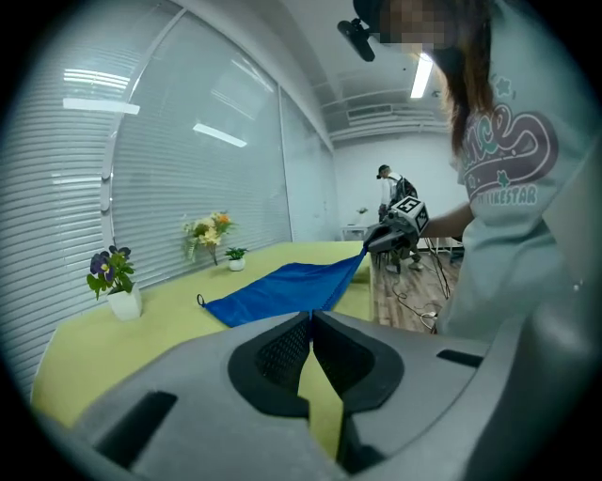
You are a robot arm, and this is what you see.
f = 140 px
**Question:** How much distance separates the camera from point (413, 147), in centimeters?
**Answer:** 231.3 cm.

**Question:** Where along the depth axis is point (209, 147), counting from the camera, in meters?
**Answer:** 0.528 m.

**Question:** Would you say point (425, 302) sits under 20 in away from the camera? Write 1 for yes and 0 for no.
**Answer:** 0

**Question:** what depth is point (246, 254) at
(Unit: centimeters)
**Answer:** 75.4 cm.

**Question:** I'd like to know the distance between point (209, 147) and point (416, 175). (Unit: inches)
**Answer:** 139.2 in.

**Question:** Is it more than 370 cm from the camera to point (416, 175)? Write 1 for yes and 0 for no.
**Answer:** 0

